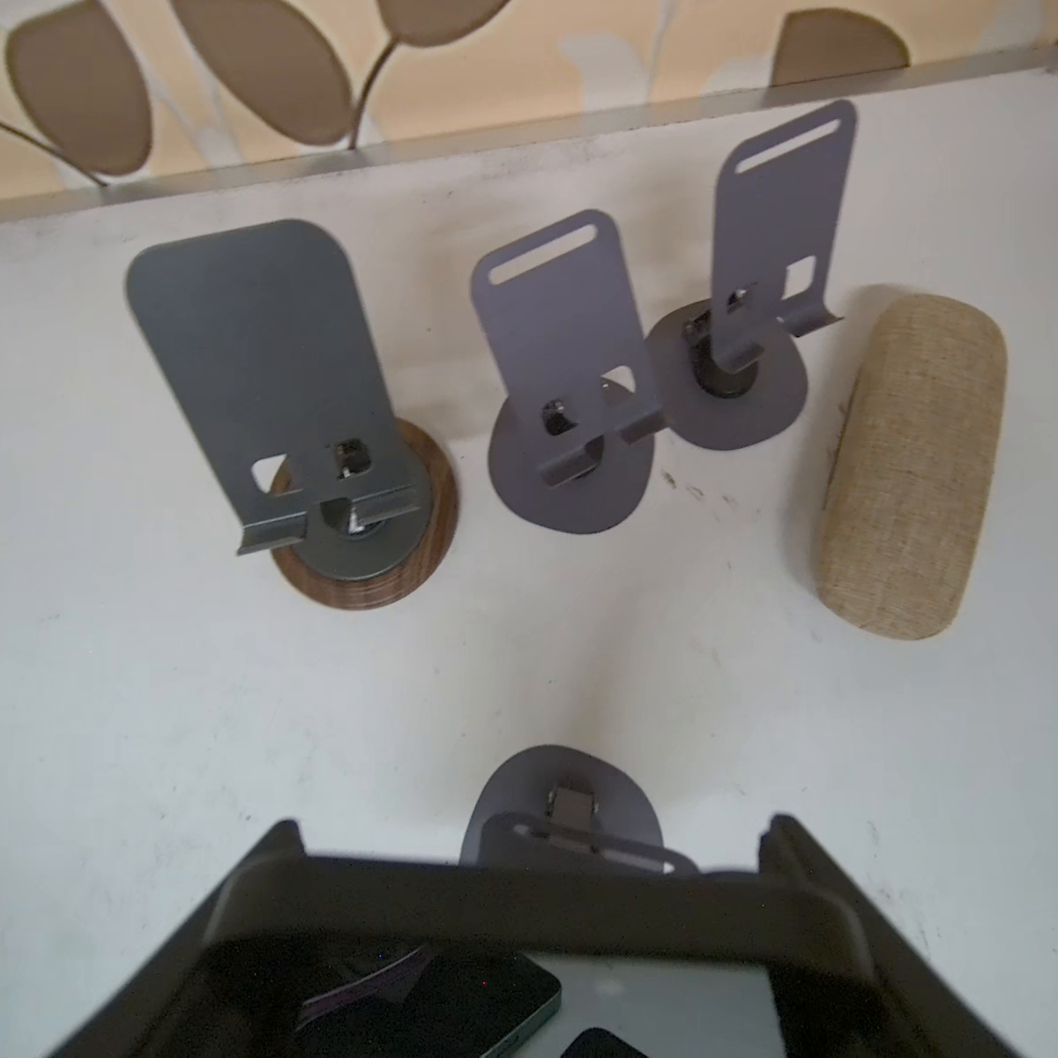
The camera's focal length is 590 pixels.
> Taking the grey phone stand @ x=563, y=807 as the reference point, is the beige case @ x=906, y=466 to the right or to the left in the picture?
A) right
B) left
A
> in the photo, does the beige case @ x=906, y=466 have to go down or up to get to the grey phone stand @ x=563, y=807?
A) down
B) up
A
